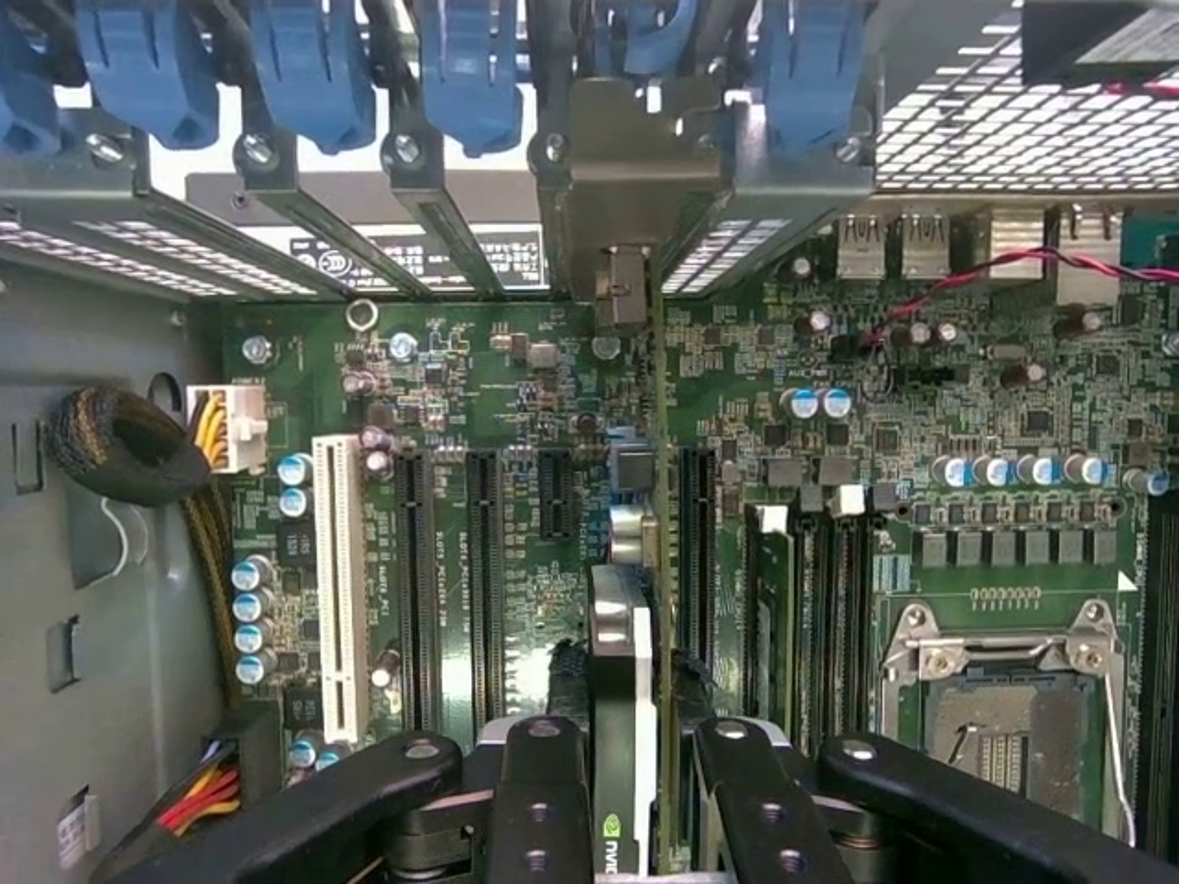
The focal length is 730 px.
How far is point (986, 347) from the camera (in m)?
0.214
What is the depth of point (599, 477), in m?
0.213
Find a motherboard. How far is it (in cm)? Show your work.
Position in the image: (907, 514)
Endpoints: (239, 475), (1146, 552)
Size in the image = sqrt((1146 - 239)^2 + (552 - 475)^2) = 910 px
Physical size ≈ 27.3 cm
Depth = focal length * physical size / size in the image = 730 * 27.3 / 910 = 21.9 cm
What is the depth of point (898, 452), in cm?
21.5
